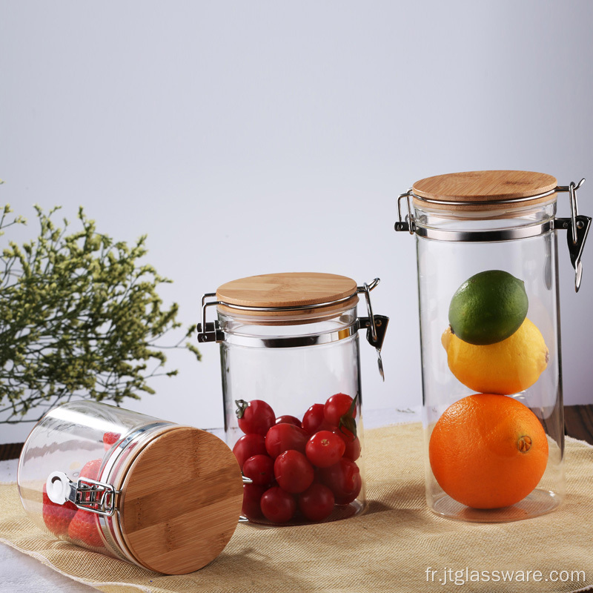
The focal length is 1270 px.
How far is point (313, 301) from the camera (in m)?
0.846
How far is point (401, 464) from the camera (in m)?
0.990
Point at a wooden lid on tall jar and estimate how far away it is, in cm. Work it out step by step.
Location: (483, 190)
Edge pixels: (413, 194), (556, 187)
Size in the image = sqrt((556 - 413)**2 + (194 - 187)**2) = 143 px
Physical size ~ 9.6 cm
Distance = focal length * physical size / size in the image = 1270 * 9.6 / 143 = 85.3 cm
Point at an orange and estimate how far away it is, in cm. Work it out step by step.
Location: (488, 451)
Edge pixels: (428, 453), (547, 448)
Size in the image = sqrt((547 - 428)**2 + (453 - 448)**2) = 119 px
Physical size ~ 8.0 cm
Distance = focal length * physical size / size in the image = 1270 * 8.0 / 119 = 85.4 cm
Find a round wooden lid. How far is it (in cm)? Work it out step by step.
Location: (181, 500)
Edge pixels: (158, 571), (203, 431)
Size in the image = sqrt((203 - 158)**2 + (571 - 431)**2) = 147 px
Physical size ~ 9.2 cm
Distance = focal length * physical size / size in the image = 1270 * 9.2 / 147 = 79.5 cm
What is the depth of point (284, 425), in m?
0.859
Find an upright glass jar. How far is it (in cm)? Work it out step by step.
Location: (293, 391)
Edge pixels: (285, 275), (305, 522)
Size in the image = sqrt((305 - 285)**2 + (522 - 275)**2) = 248 px
Physical size ~ 17.1 cm
Distance = focal length * physical size / size in the image = 1270 * 17.1 / 248 = 87.6 cm
